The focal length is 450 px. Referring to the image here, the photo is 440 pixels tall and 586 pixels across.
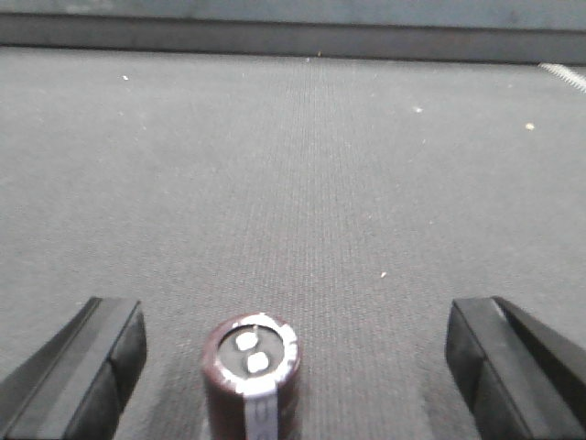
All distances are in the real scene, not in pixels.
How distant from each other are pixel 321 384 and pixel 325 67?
0.387 metres

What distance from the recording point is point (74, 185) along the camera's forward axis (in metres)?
0.271

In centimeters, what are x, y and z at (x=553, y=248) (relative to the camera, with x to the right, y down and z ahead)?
(13.8, 2.3, 24.2)

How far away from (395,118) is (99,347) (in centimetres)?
33.4

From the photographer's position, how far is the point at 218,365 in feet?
0.386

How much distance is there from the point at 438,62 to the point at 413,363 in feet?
1.427

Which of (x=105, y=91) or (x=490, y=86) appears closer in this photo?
(x=105, y=91)

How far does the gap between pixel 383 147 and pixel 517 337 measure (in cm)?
25.4

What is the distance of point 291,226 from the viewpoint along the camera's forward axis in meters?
0.246

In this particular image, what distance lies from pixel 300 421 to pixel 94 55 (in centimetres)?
44.6

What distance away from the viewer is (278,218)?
0.252 metres

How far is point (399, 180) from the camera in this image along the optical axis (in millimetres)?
295

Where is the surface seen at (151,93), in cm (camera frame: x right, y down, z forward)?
(-12.5, -9.9, 40.3)

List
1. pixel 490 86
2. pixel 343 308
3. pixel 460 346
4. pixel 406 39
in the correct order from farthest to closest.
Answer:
pixel 406 39, pixel 490 86, pixel 343 308, pixel 460 346

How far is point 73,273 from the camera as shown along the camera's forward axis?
20.8 centimetres

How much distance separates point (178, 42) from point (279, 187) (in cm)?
32.6

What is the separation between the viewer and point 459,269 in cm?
22.4

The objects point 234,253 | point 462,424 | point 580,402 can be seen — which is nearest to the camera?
point 580,402

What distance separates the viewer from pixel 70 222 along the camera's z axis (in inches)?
9.46

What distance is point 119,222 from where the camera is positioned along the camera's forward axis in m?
0.242

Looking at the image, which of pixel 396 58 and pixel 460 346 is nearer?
pixel 460 346

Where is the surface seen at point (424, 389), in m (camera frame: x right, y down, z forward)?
(0.047, 0.066, 0.164)

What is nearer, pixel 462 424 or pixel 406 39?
pixel 462 424
